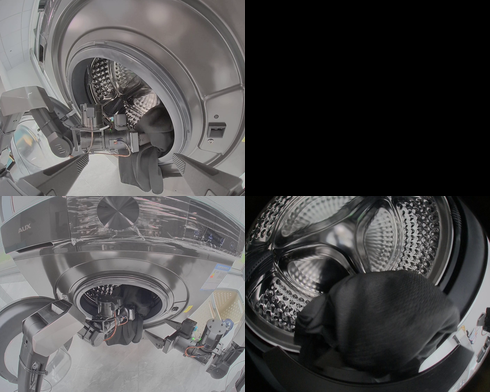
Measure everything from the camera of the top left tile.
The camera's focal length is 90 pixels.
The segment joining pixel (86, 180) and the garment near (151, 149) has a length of 67.7 centimetres.
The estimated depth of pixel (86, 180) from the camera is 49.2 centimetres.
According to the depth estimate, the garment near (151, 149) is 19.5 centimetres from the camera.
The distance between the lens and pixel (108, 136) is 18.4 centimetres.
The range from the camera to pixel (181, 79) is 7.7 centimetres.
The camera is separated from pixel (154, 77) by 8.9 centimetres.
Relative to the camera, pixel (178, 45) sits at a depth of 6.4 centimetres.
